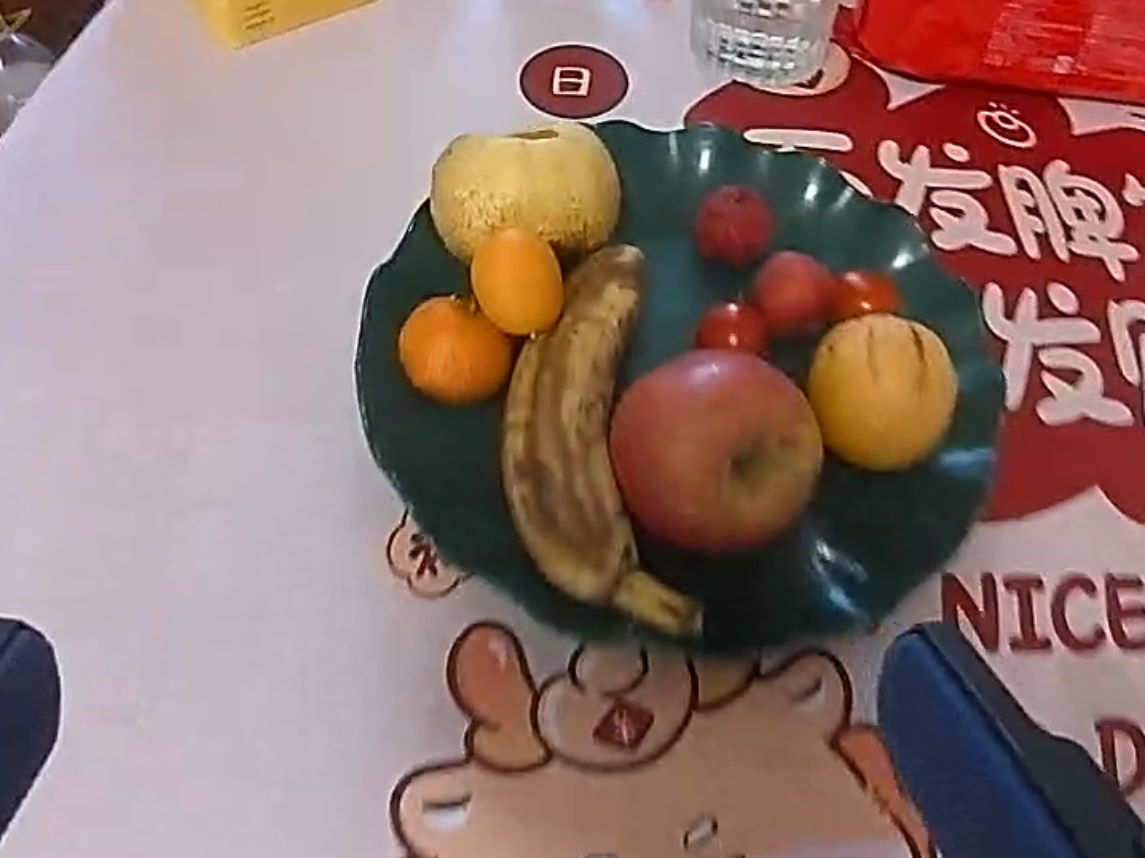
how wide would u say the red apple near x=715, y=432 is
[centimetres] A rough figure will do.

6cm

